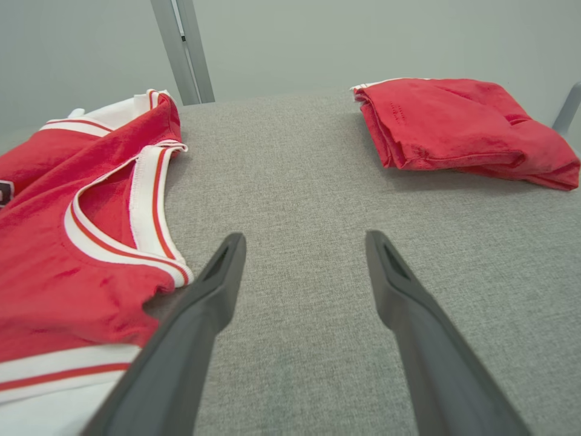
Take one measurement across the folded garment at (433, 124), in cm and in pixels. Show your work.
Physical span ≈ 15.7 cm
Edges: (363, 115), (565, 141)
Span in pixels = √((565 − 363)² + (141 − 115)²) = 204 px
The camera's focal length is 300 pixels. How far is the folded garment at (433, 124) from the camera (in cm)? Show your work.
Depth = focal length × physical span / span in pixels = 300 × 15.7 / 204 = 23.1 cm
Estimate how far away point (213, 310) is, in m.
0.08
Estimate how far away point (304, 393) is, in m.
0.14
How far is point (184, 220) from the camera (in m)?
0.21
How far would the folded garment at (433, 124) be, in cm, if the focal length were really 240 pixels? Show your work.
Depth = focal length × physical span / span in pixels = 240 × 15.7 / 204 = 18.5 cm
